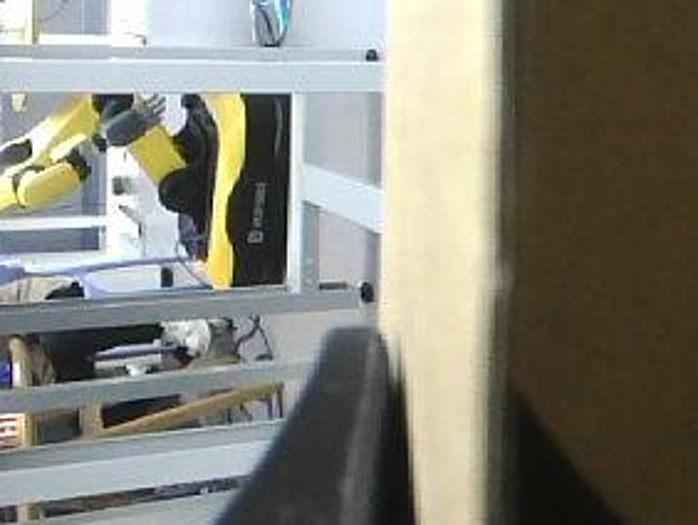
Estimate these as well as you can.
the point at [271, 80] observed depth - 174 cm
larger camera distance the point at [1, 479] or the point at [253, 147] - the point at [253, 147]
the point at [13, 479]/the point at [310, 300] farther from lens - the point at [310, 300]
the point at [253, 147] → the point at [310, 300] length - 56 cm
extra camera distance the point at [174, 8] compared to the point at [219, 268] - 116 cm
the point at [219, 268] → the point at [13, 479] length - 147 cm
